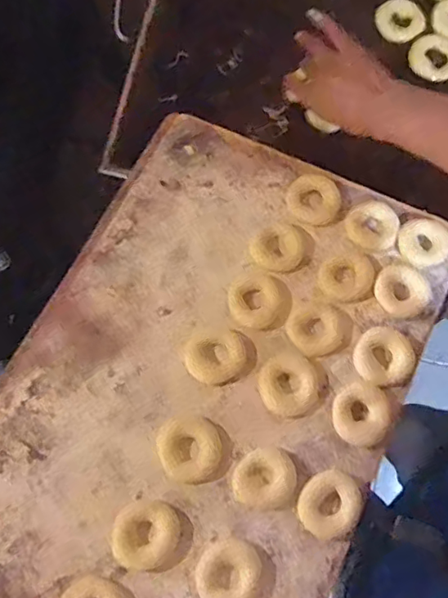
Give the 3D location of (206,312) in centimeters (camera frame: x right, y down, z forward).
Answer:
(-2.0, 1.6, 65.5)

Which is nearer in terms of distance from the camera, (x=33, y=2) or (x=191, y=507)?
(x=191, y=507)

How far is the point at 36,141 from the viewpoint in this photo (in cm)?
90.1

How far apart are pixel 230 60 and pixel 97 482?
0.613 meters

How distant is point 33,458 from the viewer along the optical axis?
62.2 centimetres

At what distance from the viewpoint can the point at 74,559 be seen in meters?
0.584

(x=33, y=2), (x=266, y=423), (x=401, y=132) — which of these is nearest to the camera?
(x=401, y=132)

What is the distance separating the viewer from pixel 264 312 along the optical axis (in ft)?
2.134

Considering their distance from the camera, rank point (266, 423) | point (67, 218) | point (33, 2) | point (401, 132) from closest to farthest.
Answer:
point (401, 132), point (266, 423), point (33, 2), point (67, 218)

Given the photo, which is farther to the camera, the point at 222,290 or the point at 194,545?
the point at 222,290

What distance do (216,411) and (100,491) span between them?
0.496ft

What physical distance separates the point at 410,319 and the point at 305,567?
0.298 metres

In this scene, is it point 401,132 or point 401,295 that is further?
point 401,295

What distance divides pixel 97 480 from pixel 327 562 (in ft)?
0.851

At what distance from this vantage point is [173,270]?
674 millimetres

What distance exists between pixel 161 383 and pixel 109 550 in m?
0.180

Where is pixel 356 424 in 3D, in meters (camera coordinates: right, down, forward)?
(0.146, 0.138, 0.603)

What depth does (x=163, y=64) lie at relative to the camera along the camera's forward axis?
810mm

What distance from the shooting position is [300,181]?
0.698 meters

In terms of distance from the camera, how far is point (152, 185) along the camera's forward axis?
2.341 ft

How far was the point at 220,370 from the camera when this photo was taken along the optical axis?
634 mm

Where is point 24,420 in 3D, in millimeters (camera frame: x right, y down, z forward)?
(-226, 137, 634)

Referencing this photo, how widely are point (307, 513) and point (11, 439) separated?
33.7 cm
